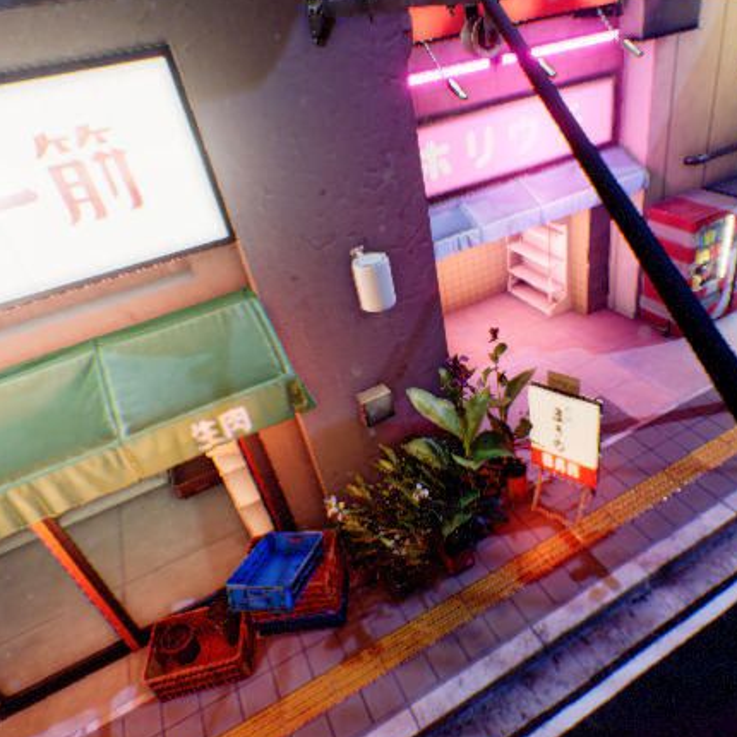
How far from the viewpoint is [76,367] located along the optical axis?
4276mm

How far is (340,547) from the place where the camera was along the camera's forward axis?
6.13 metres

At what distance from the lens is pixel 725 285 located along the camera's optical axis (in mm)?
8452

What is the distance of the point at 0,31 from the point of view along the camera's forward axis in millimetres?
3245

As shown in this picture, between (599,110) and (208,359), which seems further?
(599,110)

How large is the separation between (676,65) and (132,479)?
332 inches

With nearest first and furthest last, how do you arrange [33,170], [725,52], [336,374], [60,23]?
[60,23] → [33,170] → [336,374] → [725,52]

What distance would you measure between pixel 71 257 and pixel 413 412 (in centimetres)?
332

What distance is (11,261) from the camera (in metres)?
3.91

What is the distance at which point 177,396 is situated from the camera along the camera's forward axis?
4181mm

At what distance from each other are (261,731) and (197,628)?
135 cm

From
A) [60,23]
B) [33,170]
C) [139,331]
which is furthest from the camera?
[139,331]

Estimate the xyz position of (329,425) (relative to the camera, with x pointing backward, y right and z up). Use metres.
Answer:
(-5.44, -0.34, -0.55)

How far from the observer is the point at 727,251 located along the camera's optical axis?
8044 mm

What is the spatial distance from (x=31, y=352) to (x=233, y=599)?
275 cm

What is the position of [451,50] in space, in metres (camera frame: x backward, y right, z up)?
(-6.49, 1.03, 3.90)

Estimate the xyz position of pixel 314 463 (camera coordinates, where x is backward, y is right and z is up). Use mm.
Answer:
(-5935, -534, -989)

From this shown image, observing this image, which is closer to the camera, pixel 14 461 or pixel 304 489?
pixel 14 461

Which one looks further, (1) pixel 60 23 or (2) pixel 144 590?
(2) pixel 144 590

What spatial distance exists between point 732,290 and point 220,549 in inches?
348

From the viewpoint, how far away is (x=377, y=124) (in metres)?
4.24

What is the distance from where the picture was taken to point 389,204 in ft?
15.1

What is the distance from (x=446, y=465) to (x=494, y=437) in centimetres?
61
